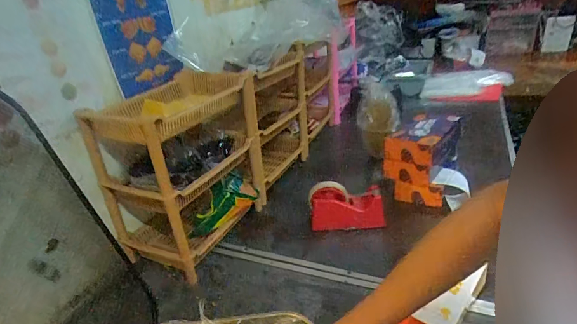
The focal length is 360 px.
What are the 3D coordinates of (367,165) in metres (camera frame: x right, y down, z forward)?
(0.237, 0.011, 1.096)

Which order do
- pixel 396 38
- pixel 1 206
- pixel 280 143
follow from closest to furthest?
pixel 1 206
pixel 280 143
pixel 396 38

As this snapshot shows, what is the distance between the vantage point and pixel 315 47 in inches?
46.29

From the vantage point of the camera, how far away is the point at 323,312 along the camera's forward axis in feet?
2.014

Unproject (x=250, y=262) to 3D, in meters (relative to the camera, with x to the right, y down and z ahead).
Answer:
(-0.078, 0.206, 0.733)

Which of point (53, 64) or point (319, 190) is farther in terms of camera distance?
point (319, 190)

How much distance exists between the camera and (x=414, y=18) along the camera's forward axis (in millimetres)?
1894

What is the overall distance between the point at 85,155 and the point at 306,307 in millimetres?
481

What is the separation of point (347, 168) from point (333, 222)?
0.345 meters

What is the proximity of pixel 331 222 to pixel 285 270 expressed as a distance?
0.539ft

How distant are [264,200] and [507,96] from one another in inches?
48.69

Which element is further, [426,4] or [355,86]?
[426,4]

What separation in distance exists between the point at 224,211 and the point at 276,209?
6.05 inches

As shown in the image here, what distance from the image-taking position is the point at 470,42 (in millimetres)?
1859

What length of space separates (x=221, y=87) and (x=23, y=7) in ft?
1.307

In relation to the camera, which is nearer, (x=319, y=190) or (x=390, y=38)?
(x=319, y=190)

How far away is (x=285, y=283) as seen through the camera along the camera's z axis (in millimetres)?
672

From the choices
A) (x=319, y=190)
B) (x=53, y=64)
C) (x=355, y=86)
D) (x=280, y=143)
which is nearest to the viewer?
(x=53, y=64)

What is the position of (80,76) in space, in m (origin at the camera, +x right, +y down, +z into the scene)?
(-0.373, -0.152, 0.635)

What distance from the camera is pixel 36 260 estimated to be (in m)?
0.595

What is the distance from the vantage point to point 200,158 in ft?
2.595

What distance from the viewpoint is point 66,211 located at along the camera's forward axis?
61.5 centimetres

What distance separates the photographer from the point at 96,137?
0.655m
